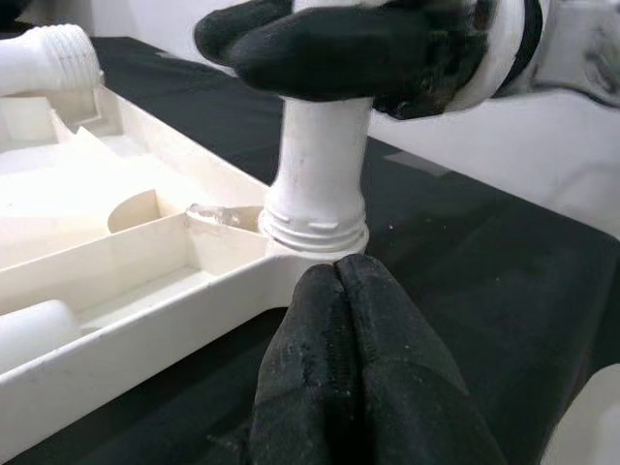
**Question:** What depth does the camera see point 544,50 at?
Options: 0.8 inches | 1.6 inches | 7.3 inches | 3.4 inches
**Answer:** 7.3 inches

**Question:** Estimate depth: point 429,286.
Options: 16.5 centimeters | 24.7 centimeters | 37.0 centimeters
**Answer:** 24.7 centimeters

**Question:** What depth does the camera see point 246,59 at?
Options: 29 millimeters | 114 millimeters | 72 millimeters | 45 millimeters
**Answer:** 114 millimeters

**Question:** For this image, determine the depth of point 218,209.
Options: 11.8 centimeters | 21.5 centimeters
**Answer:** 21.5 centimeters

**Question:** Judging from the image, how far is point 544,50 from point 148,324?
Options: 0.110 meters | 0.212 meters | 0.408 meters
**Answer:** 0.212 meters

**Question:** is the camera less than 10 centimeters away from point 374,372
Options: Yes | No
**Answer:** Yes

